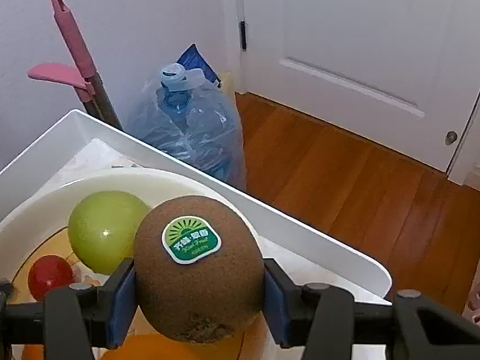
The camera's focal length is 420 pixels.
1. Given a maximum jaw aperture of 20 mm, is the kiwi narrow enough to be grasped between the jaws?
No.
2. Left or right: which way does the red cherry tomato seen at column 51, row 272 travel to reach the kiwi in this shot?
Right.
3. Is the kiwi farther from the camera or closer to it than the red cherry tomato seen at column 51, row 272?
Closer.
